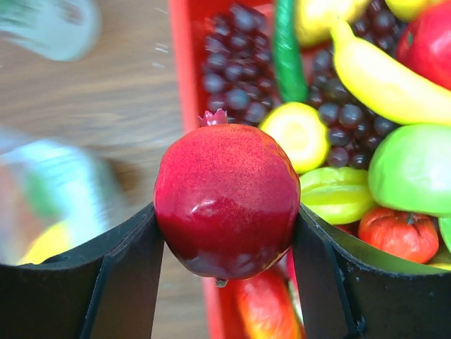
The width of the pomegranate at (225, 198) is 7.2 centimetres.
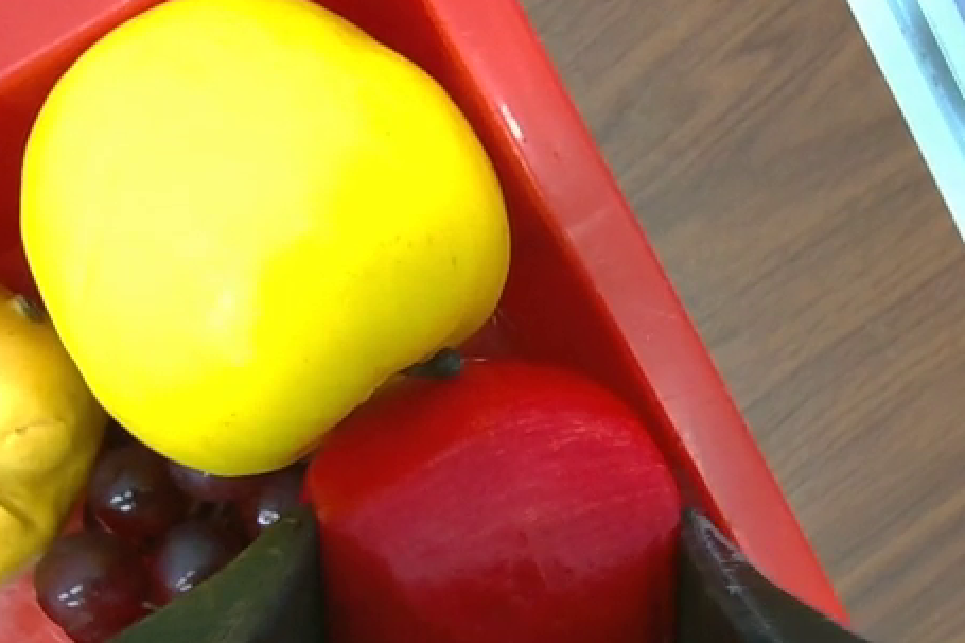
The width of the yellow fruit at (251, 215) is 7.0 centimetres.
